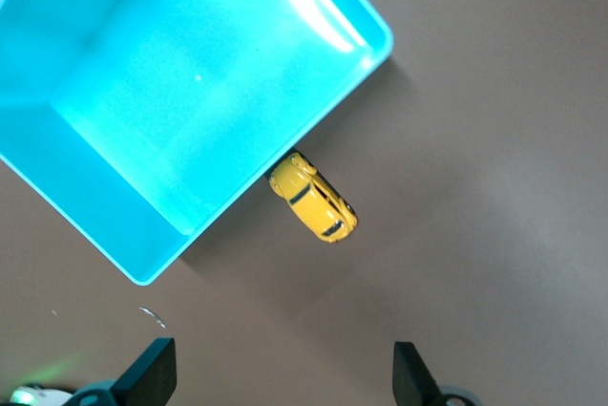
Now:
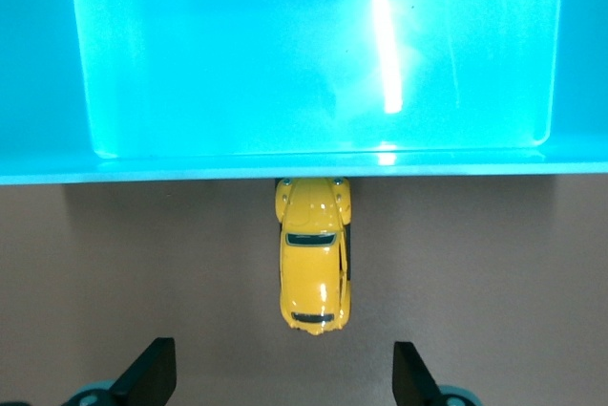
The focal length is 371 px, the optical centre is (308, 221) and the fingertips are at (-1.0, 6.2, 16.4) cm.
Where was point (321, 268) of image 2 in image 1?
[317, 204]
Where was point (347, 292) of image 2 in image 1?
[341, 203]
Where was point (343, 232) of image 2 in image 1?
[313, 178]
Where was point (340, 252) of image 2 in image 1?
[318, 189]
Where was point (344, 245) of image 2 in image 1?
[320, 184]
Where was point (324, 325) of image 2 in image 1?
[343, 227]
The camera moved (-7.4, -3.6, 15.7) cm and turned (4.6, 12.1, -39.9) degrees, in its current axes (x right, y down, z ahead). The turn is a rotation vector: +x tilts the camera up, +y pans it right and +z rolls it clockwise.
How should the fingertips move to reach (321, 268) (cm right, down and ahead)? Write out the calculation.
Match in image 1: (317, 204)
Lens distortion: small
With the camera's turn undone = (317, 204) rotated by (-4.6, -12.1, 39.9) degrees = (243, 215)
Parallax in x = 243 - 321 = -78 px
Pixels from centre = 243 - 308 = -65 px
Depth = (focal length × move right - pixels from centre × move ahead) / parallax = (371 × (-7.4) - (-65) × 15.7) / (-78) = (-2745.4 - (-1020.5)) / (-78) = -1724.9 / (-78) = 22.1 cm
Right of the camera = (x - centre x) × depth / focal length = (321 - 308) × 22.1 / 371 = 0.8 cm
Down from the camera = (y - centre y) × depth / focal length = (268 - 221) × 22.1 / 371 = 2.8 cm
Offset = (right, down, depth) - fingertips = (0.8, 2.8, 22.1) - (-1.0, 6.2, 16.4) = (1.8, -3.4, 5.7) cm
Between the fingers? no
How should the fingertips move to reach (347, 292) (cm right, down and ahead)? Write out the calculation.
Match in image 1: (341, 203)
Lens distortion: small
With the camera's turn undone = (341, 203) rotated by (-4.6, -12.1, 39.9) degrees = (262, 230)
Parallax in x = 262 - 347 = -85 px
Pixels from centre = 262 - 308 = -46 px
Depth = (focal length × move right - pixels from centre × move ahead) / parallax = (371 × (-7.4) - (-46) × 15.7) / (-85) = (-2745.4 - (-722.2)) / (-85) = -2023.2 / (-85) = 23.8 cm
Right of the camera = (x - centre x) × depth / focal length = (347 - 308) × 23.8 / 371 = 2.5 cm
Down from the camera = (y - centre y) × depth / focal length = (292 - 221) × 23.8 / 371 = 4.6 cm
Offset = (right, down, depth) - fingertips = (2.5, 4.6, 23.8) - (-1.0, 6.2, 16.4) = (3.5, -1.6, 7.4) cm
Between the fingers? no
